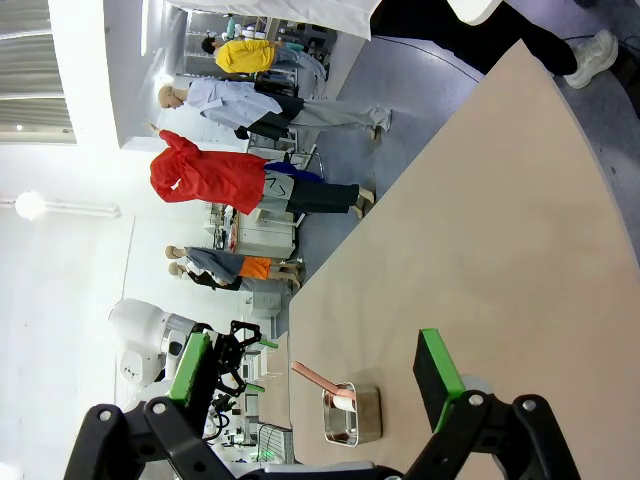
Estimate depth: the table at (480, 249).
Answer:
around 0.45 meters
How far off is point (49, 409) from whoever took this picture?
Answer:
around 3.52 meters
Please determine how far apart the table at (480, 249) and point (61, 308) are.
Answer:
around 5.29 meters
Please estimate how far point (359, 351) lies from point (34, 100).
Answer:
around 4.48 meters
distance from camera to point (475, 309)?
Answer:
around 0.44 meters
